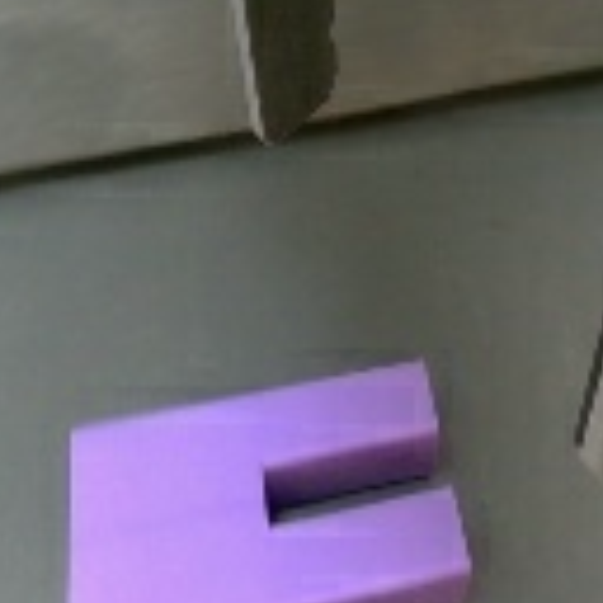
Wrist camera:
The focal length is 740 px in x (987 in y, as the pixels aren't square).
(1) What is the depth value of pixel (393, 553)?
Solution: 7.3 inches
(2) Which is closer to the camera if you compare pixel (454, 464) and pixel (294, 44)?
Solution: pixel (294, 44)
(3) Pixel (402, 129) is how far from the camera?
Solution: 11.5 inches
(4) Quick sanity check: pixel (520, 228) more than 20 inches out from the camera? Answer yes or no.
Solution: no
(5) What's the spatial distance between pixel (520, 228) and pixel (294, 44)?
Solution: 5.6 inches
